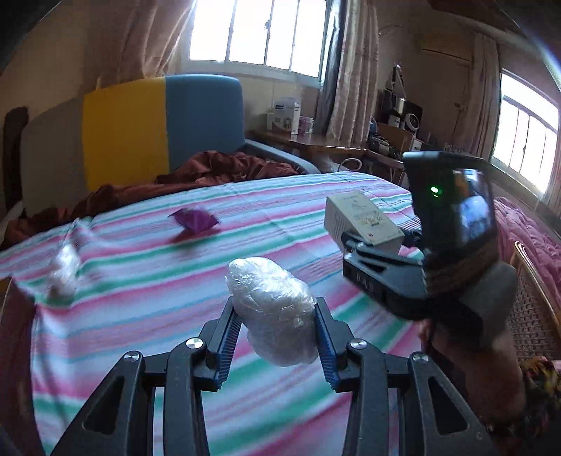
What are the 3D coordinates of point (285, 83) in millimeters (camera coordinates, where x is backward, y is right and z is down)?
(-1193, 70, -1128)

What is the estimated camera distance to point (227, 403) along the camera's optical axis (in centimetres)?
11.7

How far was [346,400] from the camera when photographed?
0.407ft

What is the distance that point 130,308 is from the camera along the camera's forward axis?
16.8cm

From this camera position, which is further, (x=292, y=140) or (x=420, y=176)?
(x=292, y=140)

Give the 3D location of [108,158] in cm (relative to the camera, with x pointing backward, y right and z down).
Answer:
(-61.4, -66.3, -34.5)

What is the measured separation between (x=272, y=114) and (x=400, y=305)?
4.473ft

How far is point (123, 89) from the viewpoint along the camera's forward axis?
21.17 inches

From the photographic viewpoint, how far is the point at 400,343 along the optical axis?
0.549 ft

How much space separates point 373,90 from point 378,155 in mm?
565

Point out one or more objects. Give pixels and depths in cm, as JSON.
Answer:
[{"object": "purple wrapped packet", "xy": [195, 220], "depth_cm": 26.8}]

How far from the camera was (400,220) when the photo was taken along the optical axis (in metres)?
0.412

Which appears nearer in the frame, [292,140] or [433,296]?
[433,296]

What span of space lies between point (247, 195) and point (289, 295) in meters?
0.338

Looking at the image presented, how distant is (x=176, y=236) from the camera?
277 millimetres

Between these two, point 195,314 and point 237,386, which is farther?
point 195,314

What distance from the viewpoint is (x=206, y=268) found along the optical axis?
0.765 ft

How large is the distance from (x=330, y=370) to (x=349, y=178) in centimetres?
62.6
